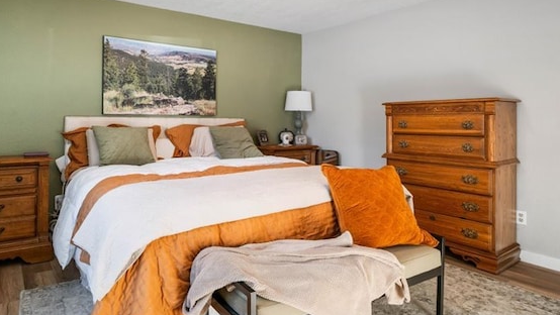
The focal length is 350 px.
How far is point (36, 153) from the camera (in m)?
3.01
